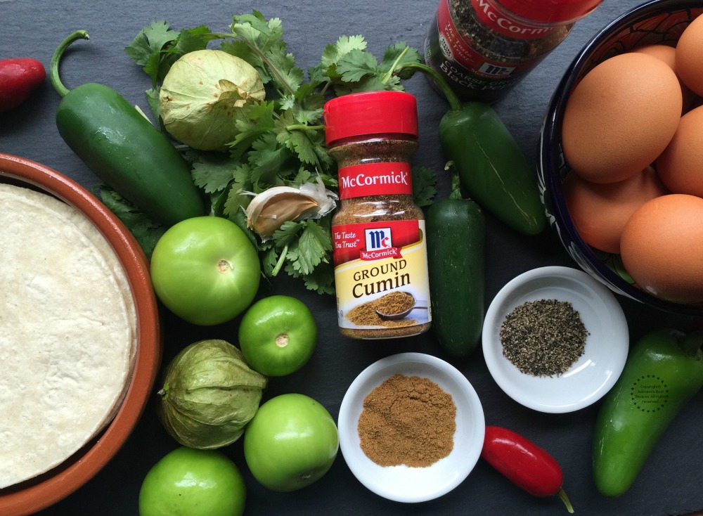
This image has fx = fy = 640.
<question>Could you tell me how far apart the white ceramic dish at (403, 474) and the mccormick ground cumin bottle at (378, 216) really are? Tell me briefly.</question>
<answer>About 130 mm apart.</answer>
<question>Estimate the camera's range to the cilantro bunch. Answer in a sentence.</question>
<answer>Its depth is about 289 mm.</answer>
<question>Depth comparison between the white ceramic dish at (403, 474) and the brown egg at (621, 117): which is farther? Answer in a sentence.</question>
<answer>The white ceramic dish is more distant.</answer>
<question>If you stretched a string from the spot at (427, 440) straight to the green chili pepper at (124, 148), how long would it be? Tell me briefly.</question>
<answer>199 mm</answer>
<question>The mccormick ground cumin bottle at (378, 216) — depth? Tell me briefly.</question>
<answer>About 280 mm.</answer>
